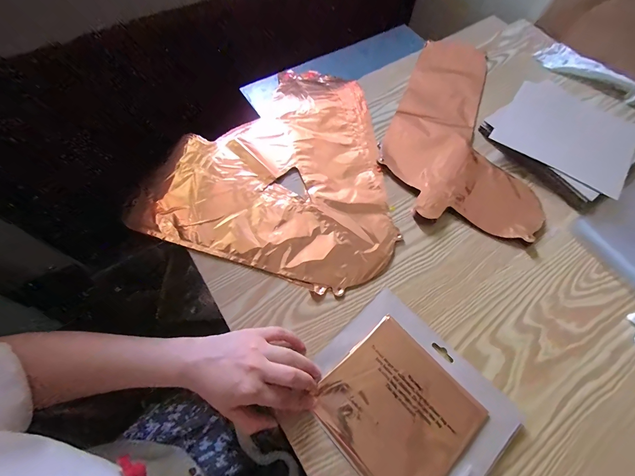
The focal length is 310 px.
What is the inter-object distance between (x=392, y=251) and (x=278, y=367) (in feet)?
0.677

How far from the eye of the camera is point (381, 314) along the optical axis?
1.216 feet

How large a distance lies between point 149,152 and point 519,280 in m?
0.549

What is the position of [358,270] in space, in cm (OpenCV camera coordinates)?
(5.3, 4.2, 39.6)

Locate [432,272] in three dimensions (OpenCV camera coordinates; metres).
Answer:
(0.152, 0.046, 0.402)

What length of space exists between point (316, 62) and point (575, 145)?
0.489 m

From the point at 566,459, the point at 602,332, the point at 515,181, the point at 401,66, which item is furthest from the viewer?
the point at 401,66

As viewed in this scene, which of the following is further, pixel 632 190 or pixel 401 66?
pixel 401 66

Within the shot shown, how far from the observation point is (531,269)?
0.404 m

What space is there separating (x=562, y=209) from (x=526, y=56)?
1.203 feet

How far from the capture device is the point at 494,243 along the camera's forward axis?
1.379ft

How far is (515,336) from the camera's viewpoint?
36.6 cm

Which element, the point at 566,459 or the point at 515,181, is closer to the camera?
the point at 566,459

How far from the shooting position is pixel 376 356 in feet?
1.137

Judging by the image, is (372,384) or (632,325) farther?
(632,325)

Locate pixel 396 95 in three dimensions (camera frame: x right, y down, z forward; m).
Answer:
(0.142, -0.256, 0.553)

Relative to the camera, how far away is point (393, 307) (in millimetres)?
377

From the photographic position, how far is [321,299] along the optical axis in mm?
381

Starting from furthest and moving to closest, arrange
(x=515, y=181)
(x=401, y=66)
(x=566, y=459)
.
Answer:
(x=401, y=66) > (x=515, y=181) > (x=566, y=459)

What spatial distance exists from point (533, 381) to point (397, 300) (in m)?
0.172

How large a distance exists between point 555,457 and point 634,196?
0.416m

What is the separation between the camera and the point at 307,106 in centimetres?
52.6

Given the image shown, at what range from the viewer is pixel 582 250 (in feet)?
1.373
